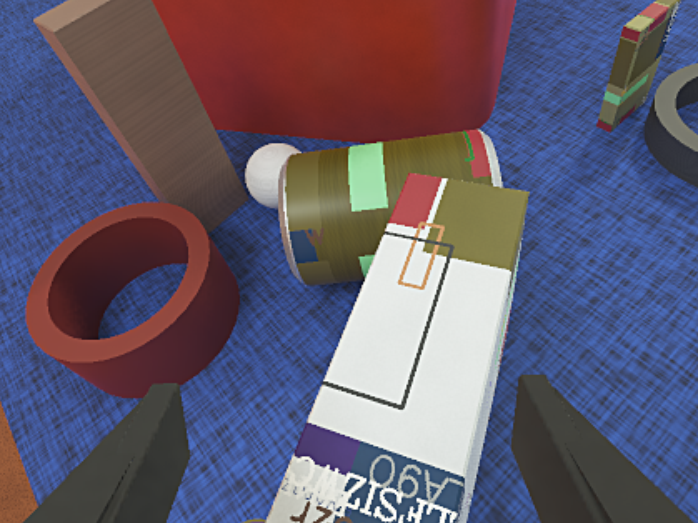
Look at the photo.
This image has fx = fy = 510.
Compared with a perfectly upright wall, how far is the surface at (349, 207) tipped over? Around 55 degrees
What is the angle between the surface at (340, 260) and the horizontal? Around 78 degrees
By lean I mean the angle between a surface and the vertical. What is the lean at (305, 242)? Around 33 degrees
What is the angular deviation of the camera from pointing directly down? Around 35 degrees
